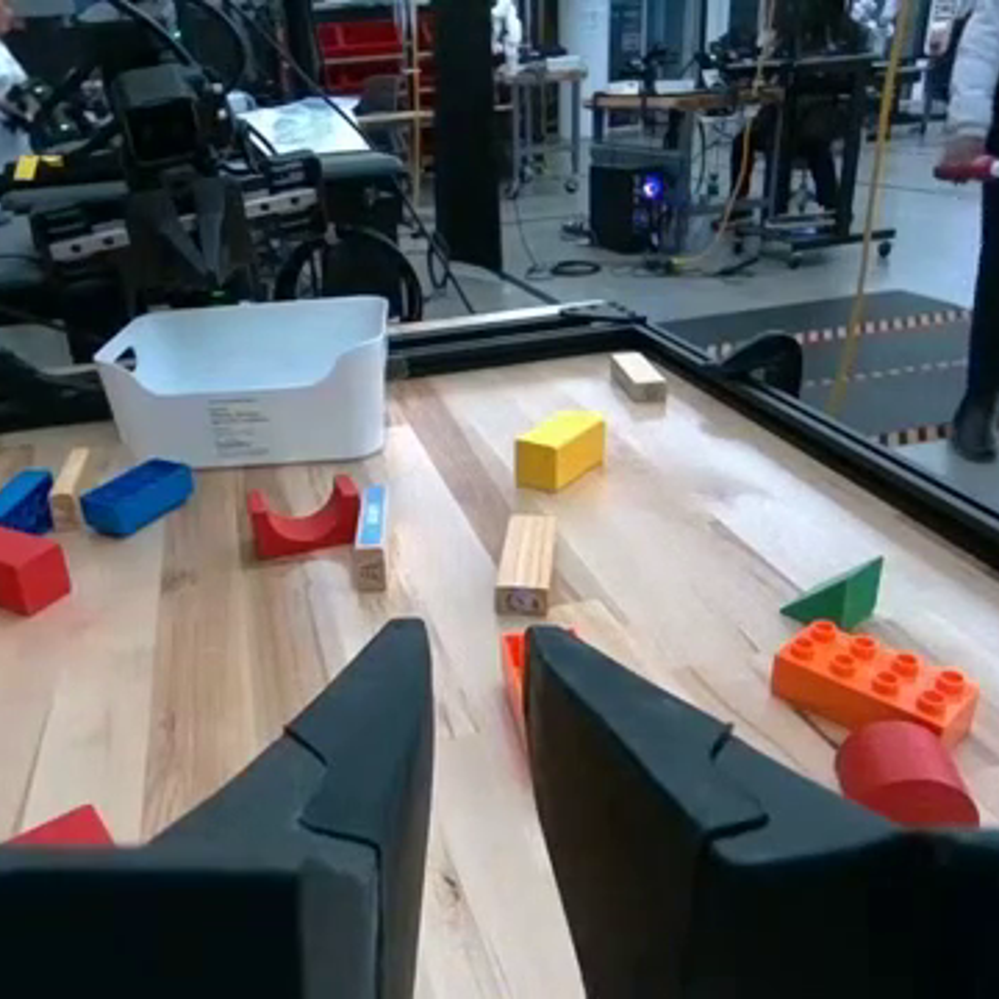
In the approach direction, what's the distance between the fingertips and the red block at 6,564, in centimetres? About 31.5 cm along the axis.
From the jaws, how far left or right is the red block at 6,564, in centimetres? Best guess: 20.8 cm to the left.
